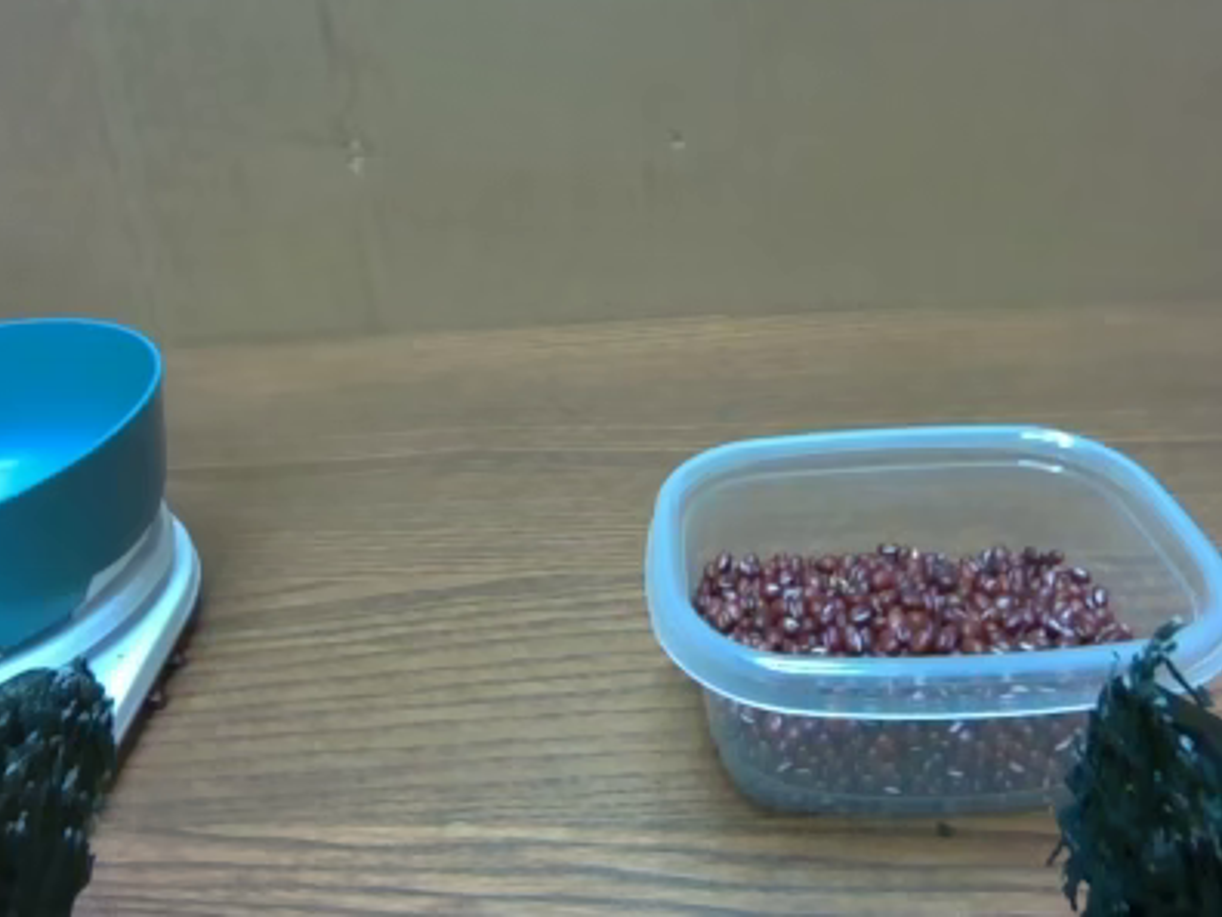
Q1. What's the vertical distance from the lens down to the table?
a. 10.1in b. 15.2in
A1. a

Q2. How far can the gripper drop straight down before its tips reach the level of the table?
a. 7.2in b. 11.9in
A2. a

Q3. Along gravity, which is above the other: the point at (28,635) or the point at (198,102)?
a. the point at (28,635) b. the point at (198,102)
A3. b

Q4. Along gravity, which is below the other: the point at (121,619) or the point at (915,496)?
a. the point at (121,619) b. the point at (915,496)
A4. a

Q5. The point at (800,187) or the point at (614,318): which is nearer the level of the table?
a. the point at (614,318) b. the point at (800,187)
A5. a

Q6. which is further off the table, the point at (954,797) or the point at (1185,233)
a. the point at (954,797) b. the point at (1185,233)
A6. b

